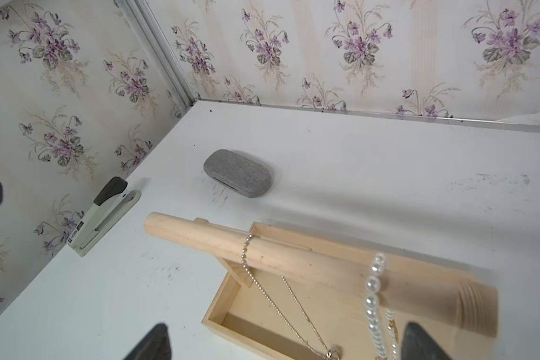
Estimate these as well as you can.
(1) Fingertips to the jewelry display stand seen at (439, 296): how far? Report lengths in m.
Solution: 0.097
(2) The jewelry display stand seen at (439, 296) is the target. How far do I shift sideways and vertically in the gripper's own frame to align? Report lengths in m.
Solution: right: 0.076, down: 0.037
